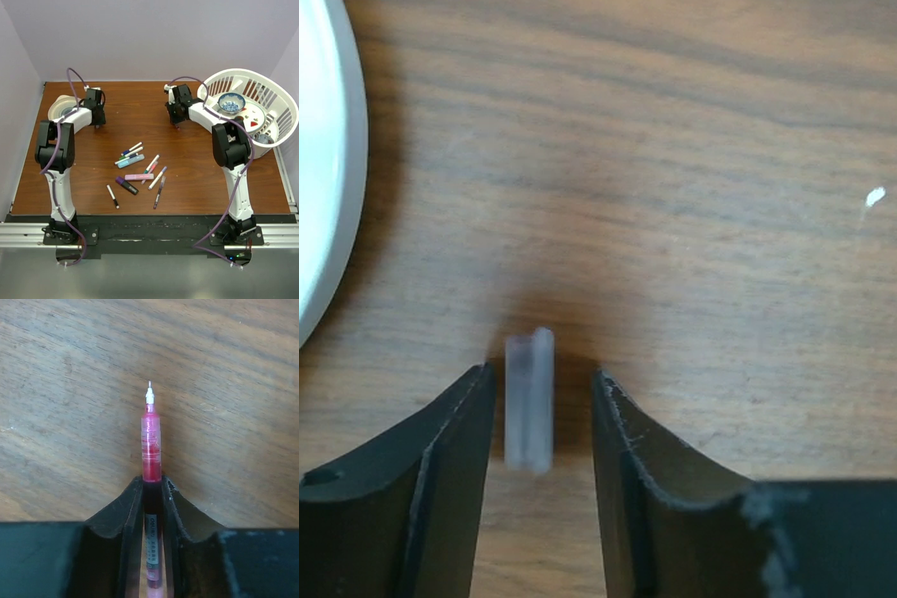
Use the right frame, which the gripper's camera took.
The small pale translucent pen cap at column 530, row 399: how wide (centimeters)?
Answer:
Approx. 1.5 cm.
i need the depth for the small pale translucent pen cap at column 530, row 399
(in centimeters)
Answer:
Approx. 15.3 cm.
